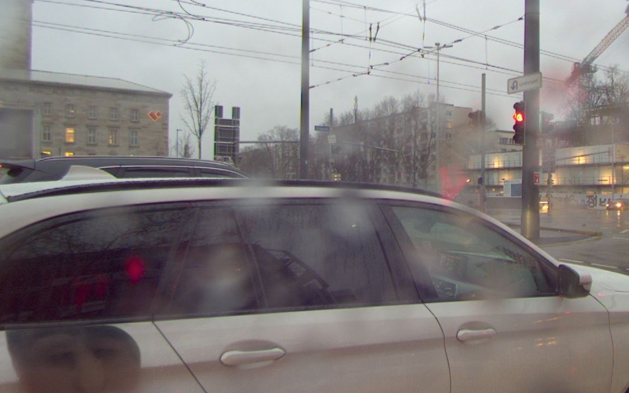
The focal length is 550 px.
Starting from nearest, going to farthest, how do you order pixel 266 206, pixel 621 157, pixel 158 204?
pixel 158 204
pixel 266 206
pixel 621 157

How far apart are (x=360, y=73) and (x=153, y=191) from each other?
2168cm

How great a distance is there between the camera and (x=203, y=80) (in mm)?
22932

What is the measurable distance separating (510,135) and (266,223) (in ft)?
45.0

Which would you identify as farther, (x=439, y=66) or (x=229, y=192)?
(x=439, y=66)

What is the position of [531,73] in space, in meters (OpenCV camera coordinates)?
(5.69, -3.09, 13.93)

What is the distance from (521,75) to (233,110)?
31.3 m

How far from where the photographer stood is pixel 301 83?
25.3 meters

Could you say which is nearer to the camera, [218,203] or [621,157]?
[218,203]

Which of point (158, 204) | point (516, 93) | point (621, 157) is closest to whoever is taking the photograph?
point (158, 204)

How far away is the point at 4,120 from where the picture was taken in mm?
49065

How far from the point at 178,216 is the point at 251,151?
1.26 ft

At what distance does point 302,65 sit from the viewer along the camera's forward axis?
23.0 meters

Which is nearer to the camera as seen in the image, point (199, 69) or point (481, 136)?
point (481, 136)

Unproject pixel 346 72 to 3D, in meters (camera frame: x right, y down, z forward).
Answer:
(1.38, -5.01, 23.03)

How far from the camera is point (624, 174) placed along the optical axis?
2849 inches

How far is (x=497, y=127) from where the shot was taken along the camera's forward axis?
47.9 feet

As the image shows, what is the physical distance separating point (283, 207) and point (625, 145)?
82932mm

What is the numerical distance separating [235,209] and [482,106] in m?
14.4

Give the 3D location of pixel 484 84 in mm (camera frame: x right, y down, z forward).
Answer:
(4659, -2943, 14733)

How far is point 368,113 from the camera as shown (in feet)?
76.1

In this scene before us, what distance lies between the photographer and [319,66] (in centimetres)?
2305

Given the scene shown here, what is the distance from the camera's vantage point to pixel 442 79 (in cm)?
1490
